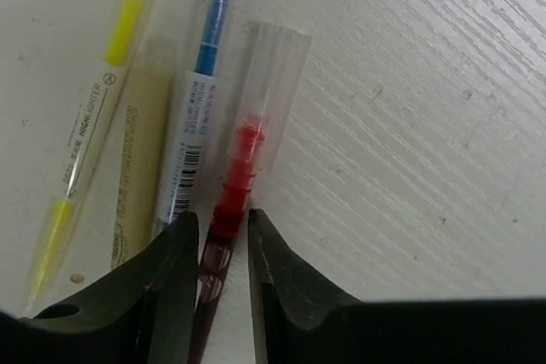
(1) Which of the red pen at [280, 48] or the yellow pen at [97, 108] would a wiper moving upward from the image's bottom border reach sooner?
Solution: The yellow pen
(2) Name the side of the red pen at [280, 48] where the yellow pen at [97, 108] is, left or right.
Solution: Left
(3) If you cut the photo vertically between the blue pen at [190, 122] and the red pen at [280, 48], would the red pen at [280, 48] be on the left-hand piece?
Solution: No
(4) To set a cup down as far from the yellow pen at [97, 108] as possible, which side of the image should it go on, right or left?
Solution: Right
